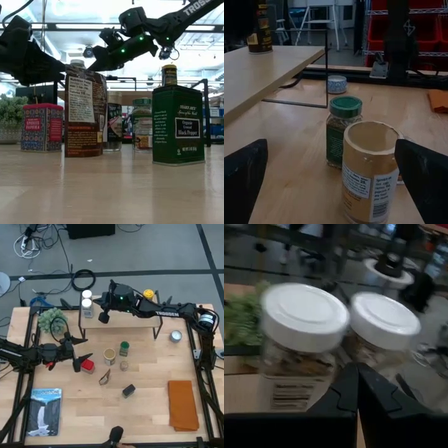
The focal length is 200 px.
* **the open-topped tan canister seen at (371, 171) from gripper fingertips (m):** 0.095
